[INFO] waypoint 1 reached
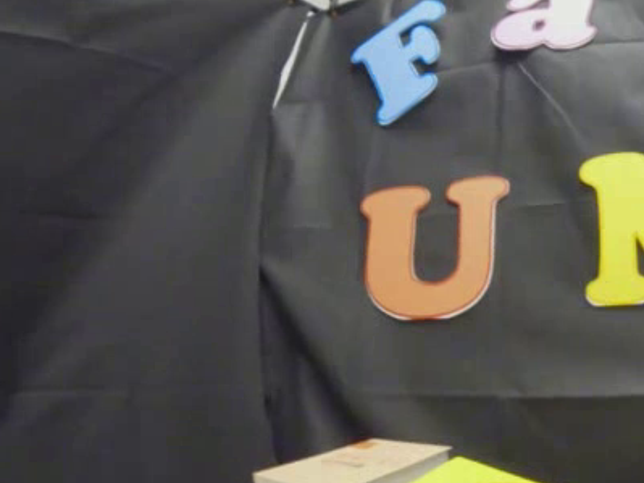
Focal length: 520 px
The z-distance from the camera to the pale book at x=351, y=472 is 65.1 centimeters.
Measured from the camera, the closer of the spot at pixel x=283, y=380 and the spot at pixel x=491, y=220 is the spot at pixel x=491, y=220.
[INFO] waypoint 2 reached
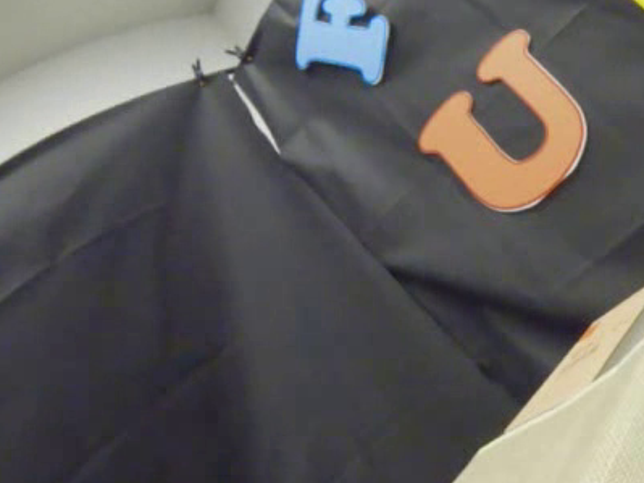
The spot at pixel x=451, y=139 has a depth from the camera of 100.5 centimeters.
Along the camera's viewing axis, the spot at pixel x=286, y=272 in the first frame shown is 122.7 centimeters out.
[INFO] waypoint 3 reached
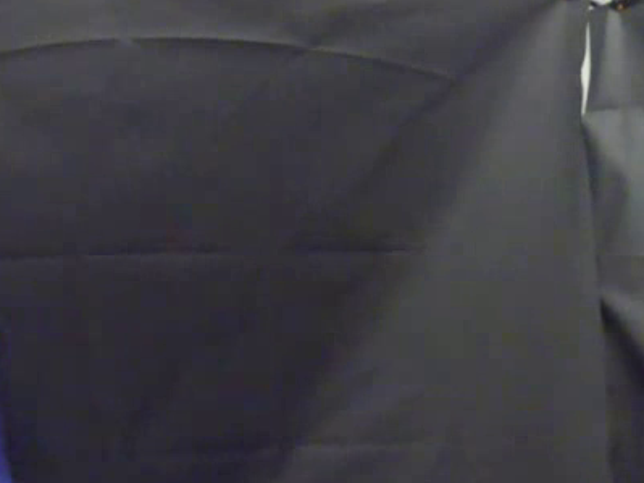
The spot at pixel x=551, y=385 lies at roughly 85.0 centimeters from the camera.
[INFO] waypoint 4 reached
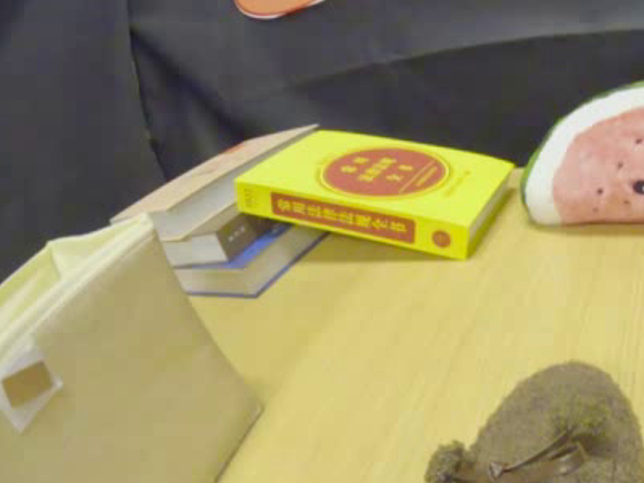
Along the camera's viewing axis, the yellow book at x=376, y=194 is 51.9 centimeters out.
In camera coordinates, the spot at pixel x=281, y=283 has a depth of 57.1 centimeters.
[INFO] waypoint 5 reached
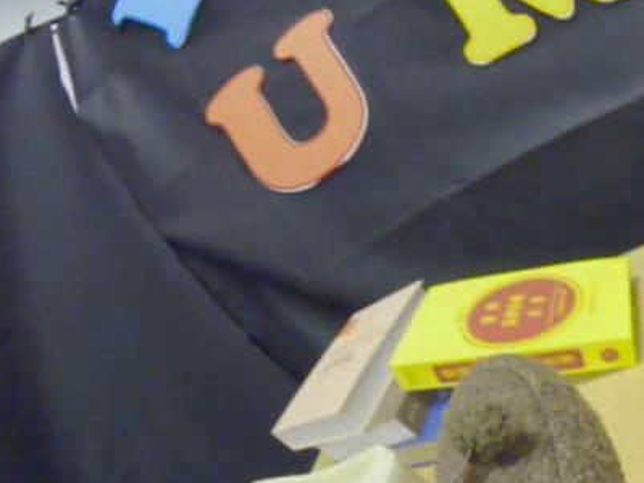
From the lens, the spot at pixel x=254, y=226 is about 111.0 centimeters away.
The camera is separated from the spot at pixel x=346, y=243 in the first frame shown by 118.0 centimeters.
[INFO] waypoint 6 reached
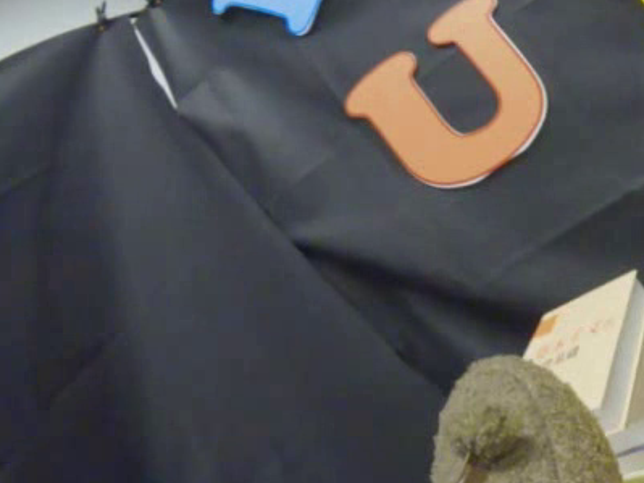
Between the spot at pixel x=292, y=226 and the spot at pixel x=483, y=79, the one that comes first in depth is the spot at pixel x=483, y=79.
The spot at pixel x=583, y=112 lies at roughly 71.1 centimeters from the camera.
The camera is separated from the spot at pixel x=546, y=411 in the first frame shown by 79.2 centimeters.
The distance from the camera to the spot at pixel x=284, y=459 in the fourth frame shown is 29.4 centimeters.
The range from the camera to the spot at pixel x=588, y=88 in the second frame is 75.1 centimeters.
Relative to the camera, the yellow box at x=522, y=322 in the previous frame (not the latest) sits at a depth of 50.8 centimeters.
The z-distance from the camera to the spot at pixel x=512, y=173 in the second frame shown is 91.0 centimeters.
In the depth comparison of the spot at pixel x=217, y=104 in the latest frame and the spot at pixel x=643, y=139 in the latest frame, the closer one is the spot at pixel x=643, y=139 in the latest frame.
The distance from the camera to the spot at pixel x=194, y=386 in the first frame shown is 111.1 centimeters.
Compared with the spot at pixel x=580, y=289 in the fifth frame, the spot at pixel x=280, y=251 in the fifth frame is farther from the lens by 58.1 centimeters.
